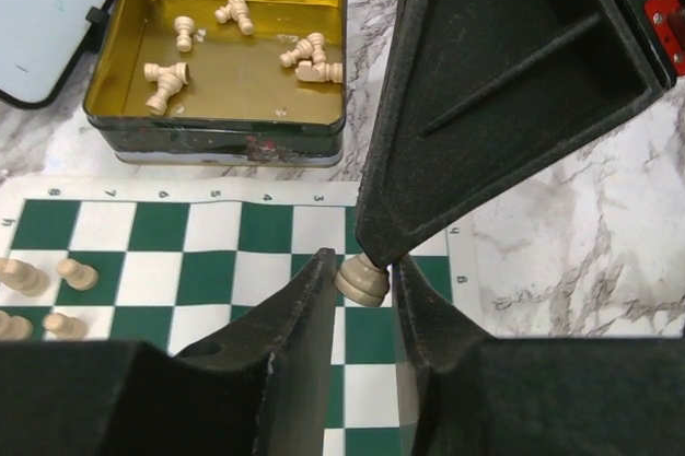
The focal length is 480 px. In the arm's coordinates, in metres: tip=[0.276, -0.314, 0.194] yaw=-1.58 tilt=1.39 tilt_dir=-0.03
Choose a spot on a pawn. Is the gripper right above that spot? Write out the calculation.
Pawn: pixel (360, 280)
Going straight down, the gripper lands at: (363, 259)
Gap right in the picture ≈ -0.001 m
Gap up in the picture ≈ -0.012 m
Picture right, in the arm's axes = (cos(yaw), sin(yaw)) = (cos(-1.58), sin(-1.58)) = (-0.009, -1.000)
Picture up, in the arm's axes = (-sin(yaw), cos(yaw)) = (1.000, -0.009)
Move = gap right · picture right + gap up · picture up = -0.001 · (-0.009, -1.000) + (-0.012) · (1.000, -0.009) = (-0.012, 0.001) m
Target = tip + move = (0.276, -0.314) + (-0.012, 0.001) = (0.264, -0.313) m
Length of the move = √((-0.012)² + 0.001²) = 0.012 m
Lined up (within 0.02 m)? 0.012 < 0.02, so yes
